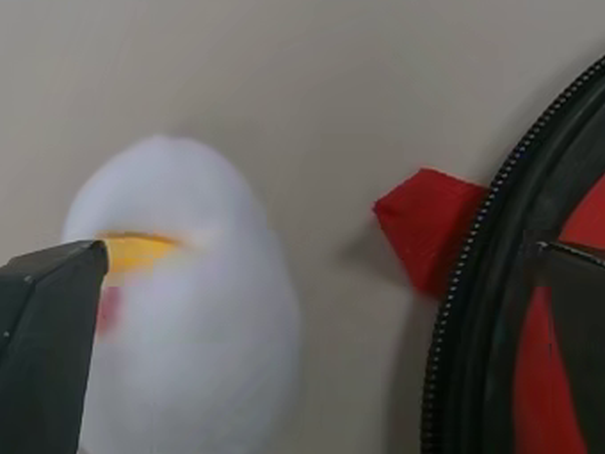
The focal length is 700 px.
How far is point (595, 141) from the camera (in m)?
0.15
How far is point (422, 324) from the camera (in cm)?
15.7
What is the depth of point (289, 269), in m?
0.17
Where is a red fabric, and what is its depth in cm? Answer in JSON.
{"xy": [427, 210], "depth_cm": 16.1}
